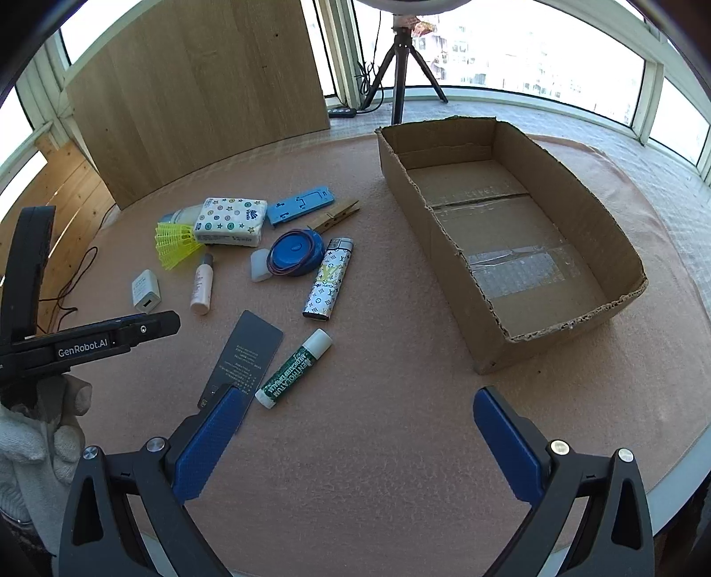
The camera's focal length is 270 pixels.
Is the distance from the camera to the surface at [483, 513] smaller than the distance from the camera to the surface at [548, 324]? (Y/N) Y
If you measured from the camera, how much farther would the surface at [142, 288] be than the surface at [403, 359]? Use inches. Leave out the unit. 2.3
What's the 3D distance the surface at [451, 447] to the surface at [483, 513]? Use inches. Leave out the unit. 2.2
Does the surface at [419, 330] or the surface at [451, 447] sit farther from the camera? surface at [419, 330]
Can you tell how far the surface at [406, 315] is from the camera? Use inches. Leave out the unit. 8.2
